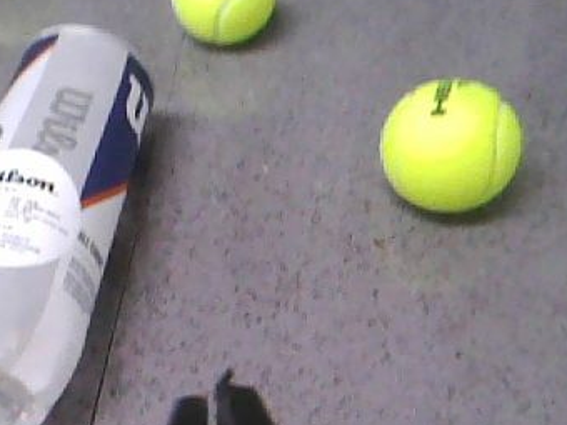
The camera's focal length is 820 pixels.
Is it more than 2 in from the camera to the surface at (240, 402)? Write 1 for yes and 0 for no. 1
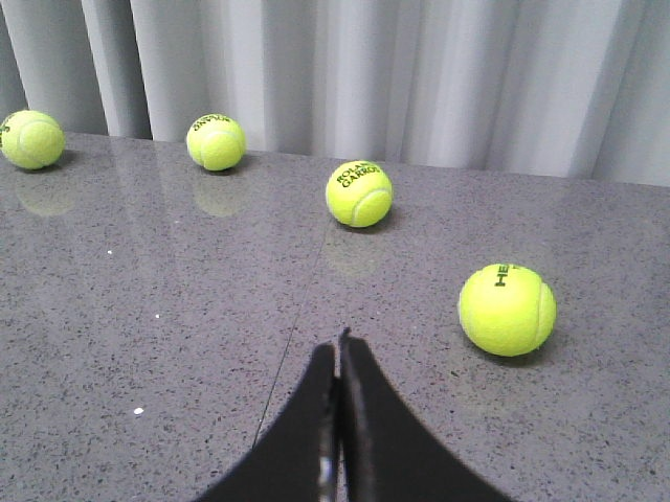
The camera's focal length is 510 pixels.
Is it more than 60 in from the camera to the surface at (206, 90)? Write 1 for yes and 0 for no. 0
